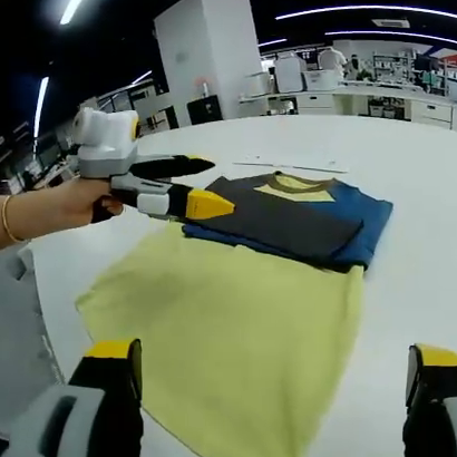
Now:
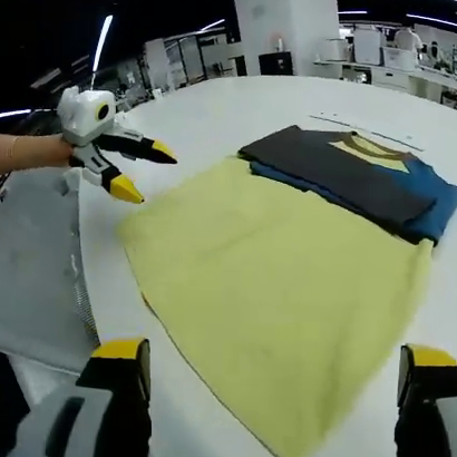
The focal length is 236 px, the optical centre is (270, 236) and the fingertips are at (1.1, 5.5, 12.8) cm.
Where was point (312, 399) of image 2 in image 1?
[274, 437]
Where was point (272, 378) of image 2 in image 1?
[233, 425]
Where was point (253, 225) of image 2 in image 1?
[192, 289]
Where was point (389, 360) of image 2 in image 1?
[336, 392]
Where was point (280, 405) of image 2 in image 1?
[246, 446]
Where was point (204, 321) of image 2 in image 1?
[165, 384]
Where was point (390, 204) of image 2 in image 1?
[317, 239]
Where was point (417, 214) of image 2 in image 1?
[344, 242]
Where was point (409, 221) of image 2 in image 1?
[336, 251]
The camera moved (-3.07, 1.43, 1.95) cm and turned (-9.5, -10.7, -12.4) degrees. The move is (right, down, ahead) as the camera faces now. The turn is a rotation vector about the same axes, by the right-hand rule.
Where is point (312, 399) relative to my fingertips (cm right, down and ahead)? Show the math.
In image 1: (274, 437)
Lens distortion: too large to triangulate
Depth ≈ 13.3 cm
Right of the camera ≈ 2.9 cm
Down from the camera ≈ 11.4 cm
Offset = (right, down, depth) − fingertips = (2.9, 11.4, 13.3) − (1.1, 5.5, 12.8) = (1.8, 5.9, 0.5) cm
Is that point where the fingertips would close? no
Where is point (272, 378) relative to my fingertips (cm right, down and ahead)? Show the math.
In image 1: (233, 425)
Lens distortion: too large to triangulate
Depth ≈ 14.9 cm
Right of the camera ≈ 0.2 cm
Down from the camera ≈ 10.4 cm
Offset = (right, down, depth) − fingertips = (0.2, 10.4, 14.9) − (1.1, 5.5, 12.8) = (-0.9, 4.9, 2.1) cm
Is that point where the fingertips would close? no
